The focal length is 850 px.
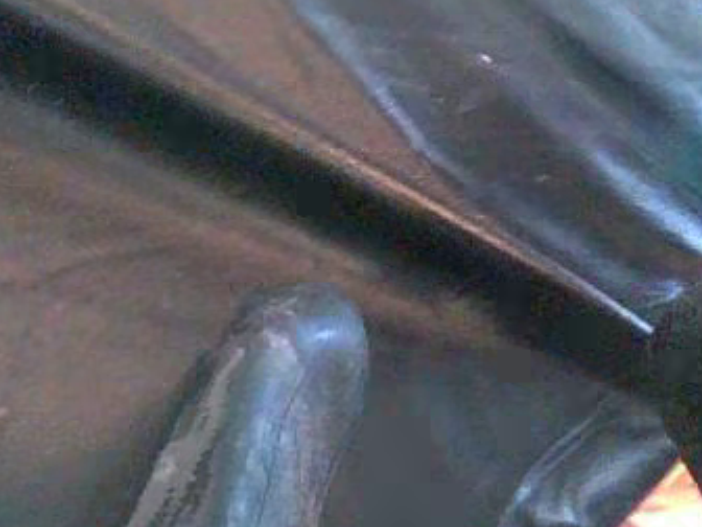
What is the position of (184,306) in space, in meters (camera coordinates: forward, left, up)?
(0.145, 0.027, -0.007)

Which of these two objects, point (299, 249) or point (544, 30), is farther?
point (544, 30)

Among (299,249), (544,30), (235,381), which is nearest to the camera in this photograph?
(235,381)

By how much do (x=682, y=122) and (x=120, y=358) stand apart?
0.14m

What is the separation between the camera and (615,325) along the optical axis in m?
0.14

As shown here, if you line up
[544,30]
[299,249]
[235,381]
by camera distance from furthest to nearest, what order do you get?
1. [544,30]
2. [299,249]
3. [235,381]

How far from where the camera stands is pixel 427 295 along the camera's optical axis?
5.78 inches

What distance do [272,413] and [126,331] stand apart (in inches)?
2.97

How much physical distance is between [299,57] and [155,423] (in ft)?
0.39

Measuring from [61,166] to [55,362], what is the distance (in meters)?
0.04

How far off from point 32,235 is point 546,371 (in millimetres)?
90

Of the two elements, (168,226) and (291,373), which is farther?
(168,226)

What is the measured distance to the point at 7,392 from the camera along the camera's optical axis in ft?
0.44

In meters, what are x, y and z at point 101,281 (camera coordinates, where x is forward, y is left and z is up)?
(0.147, 0.041, -0.003)

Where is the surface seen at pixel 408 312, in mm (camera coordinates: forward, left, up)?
(145, -10, -8)

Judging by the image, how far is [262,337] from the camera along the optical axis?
0.268 ft

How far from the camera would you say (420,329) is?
0.469 feet

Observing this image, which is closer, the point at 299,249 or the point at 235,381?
the point at 235,381

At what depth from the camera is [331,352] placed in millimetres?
90

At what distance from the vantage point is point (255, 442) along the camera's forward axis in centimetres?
6.9

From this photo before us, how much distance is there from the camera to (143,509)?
0.07 m

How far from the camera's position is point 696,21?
23.0 centimetres
